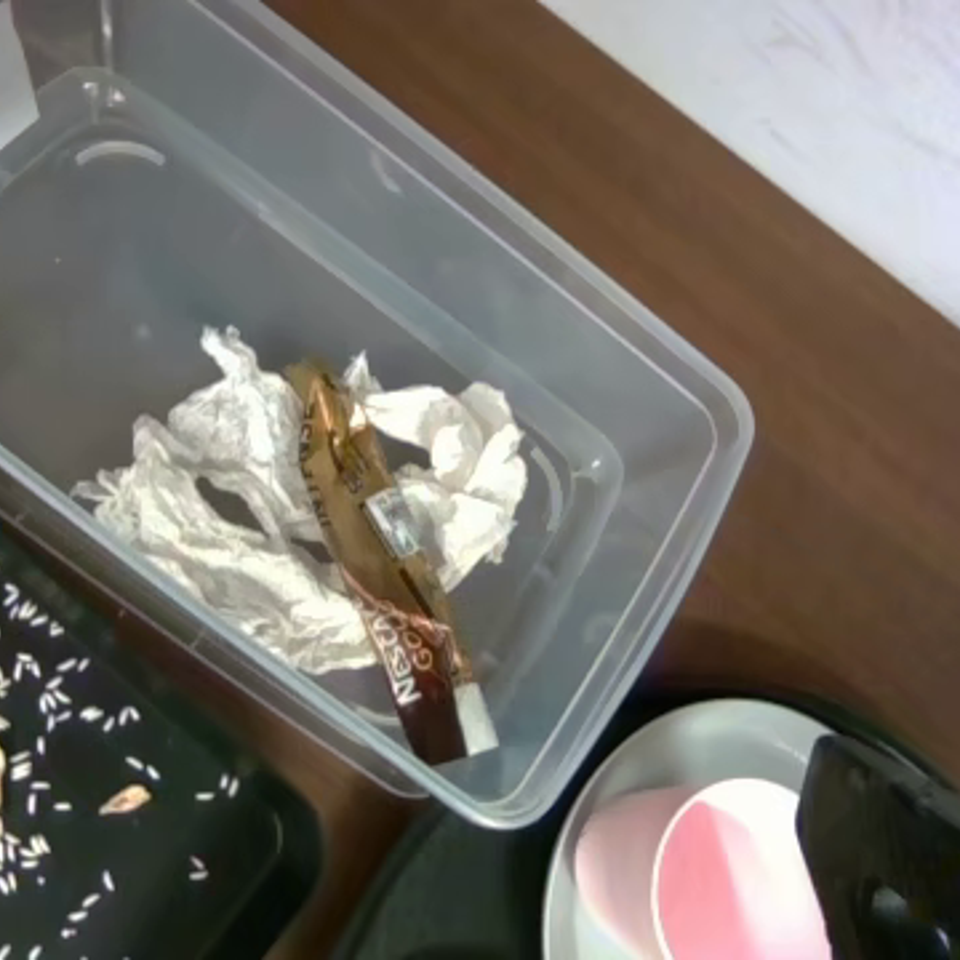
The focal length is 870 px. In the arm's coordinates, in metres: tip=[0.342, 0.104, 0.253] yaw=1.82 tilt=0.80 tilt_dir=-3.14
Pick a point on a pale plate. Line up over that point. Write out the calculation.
Pale plate: pixel (716, 742)
Where the gripper would land: (219, 765)
Offset right in the picture ≈ 0.219 m
Offset up in the picture ≈ 0.011 m
Picture right, in the arm's axes = (cos(yaw), sin(yaw)) = (cos(1.82), sin(1.82)) = (-0.247, 0.969)
Picture up, in the arm's axes = (-sin(yaw), cos(yaw)) = (-0.969, -0.247)
Move = offset right × picture right + offset up × picture up = 0.219 × (-0.247, 0.969) + 0.011 × (-0.969, -0.247) = (-0.065, 0.209) m
New position = tip + move = (0.342, 0.104) + (-0.065, 0.209) = (0.277, 0.313) m
Distance to move = √((-0.065)² + 0.209²) = 0.219 m
Lined up before the move (within 0.02 m)? 0.219 ≥ 0.02, so no
